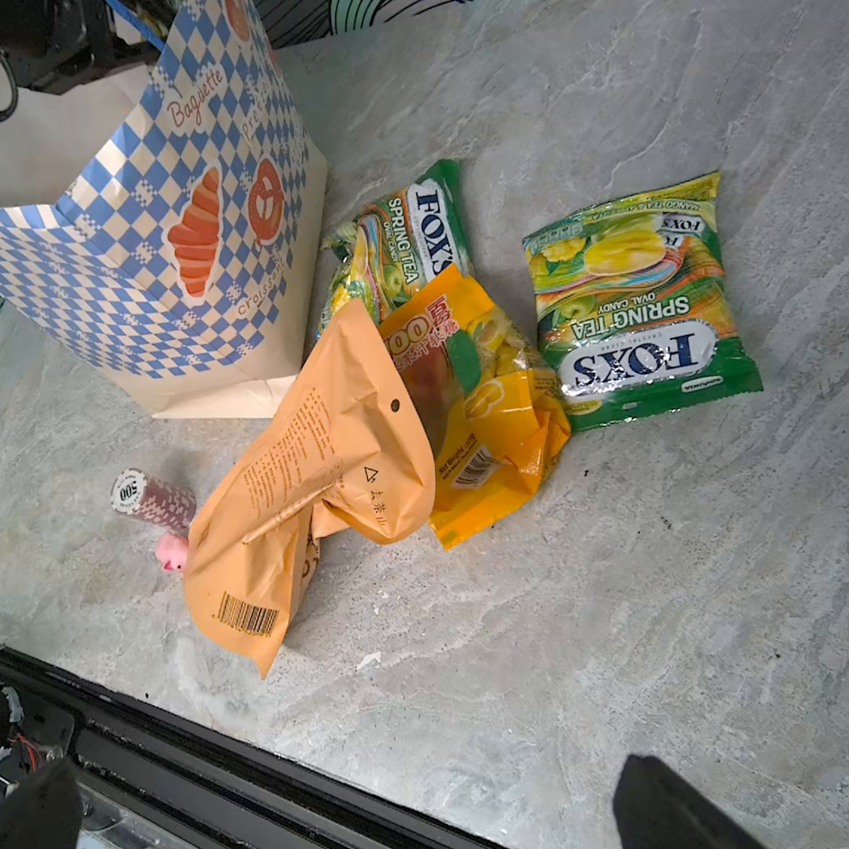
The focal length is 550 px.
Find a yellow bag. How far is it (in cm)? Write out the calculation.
Position in the image: (483, 385)
Edge pixels: (445, 270), (510, 513)
Span in pixels = √((510 − 445)² + (513 − 270)²) = 252 px
Real span ≈ 18.2 cm
Depth = focal length × real span ÷ span in pixels = 550 × 18.2 ÷ 252 = 39.7 cm
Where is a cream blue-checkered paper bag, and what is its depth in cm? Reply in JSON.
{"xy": [149, 244], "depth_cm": 33.4}
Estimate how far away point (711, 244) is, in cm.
36.8
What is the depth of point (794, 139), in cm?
40.3
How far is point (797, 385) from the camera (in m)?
0.360
